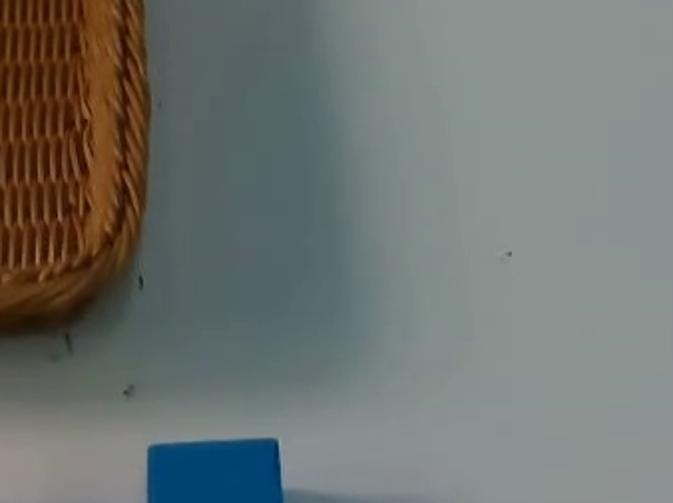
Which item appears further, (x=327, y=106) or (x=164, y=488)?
(x=327, y=106)

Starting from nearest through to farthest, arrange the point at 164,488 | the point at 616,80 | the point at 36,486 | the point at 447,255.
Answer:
the point at 164,488 < the point at 36,486 < the point at 447,255 < the point at 616,80

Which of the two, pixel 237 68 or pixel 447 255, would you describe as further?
pixel 237 68

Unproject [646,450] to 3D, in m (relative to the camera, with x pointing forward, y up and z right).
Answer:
(0.501, -0.083, 0.129)

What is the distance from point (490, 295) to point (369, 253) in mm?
59

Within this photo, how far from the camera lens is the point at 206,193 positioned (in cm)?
57.3

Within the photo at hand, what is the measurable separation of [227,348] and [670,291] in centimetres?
20.0

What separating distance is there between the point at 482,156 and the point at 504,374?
0.120m

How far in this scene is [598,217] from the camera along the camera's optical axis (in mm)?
568

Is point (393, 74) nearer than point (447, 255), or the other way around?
point (447, 255)

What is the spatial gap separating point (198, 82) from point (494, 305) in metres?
0.190

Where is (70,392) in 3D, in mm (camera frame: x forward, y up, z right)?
(513, -60, -113)

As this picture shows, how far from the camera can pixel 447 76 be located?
0.615 meters

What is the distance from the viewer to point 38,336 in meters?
0.528

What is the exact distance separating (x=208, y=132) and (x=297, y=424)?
0.536ft

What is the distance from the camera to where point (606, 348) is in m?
0.528

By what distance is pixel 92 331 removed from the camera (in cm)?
53.0

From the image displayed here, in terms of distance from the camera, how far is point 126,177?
1.616ft

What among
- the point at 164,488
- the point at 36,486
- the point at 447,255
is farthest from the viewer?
the point at 447,255

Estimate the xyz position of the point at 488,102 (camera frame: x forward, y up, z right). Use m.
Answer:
(0.606, 0.073, 0.075)

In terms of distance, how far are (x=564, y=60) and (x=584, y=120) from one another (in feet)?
0.129

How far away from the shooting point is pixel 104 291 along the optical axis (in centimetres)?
54.1

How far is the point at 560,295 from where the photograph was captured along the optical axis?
1.783 feet
